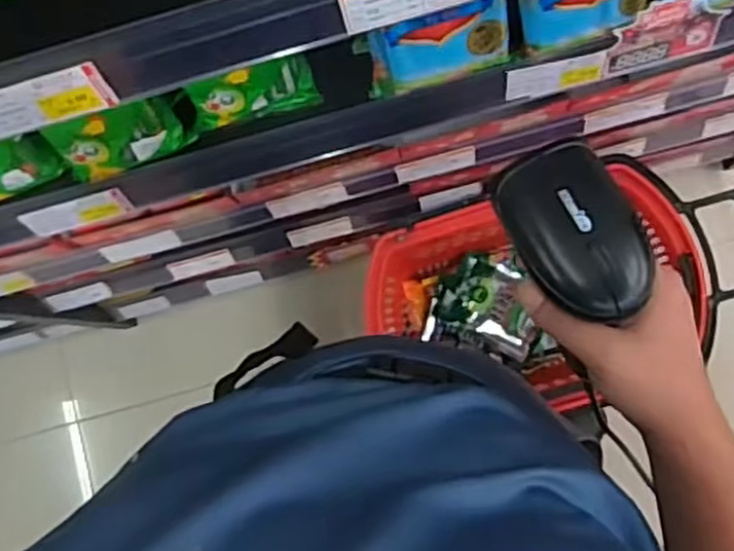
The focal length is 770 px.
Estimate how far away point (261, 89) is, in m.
0.673
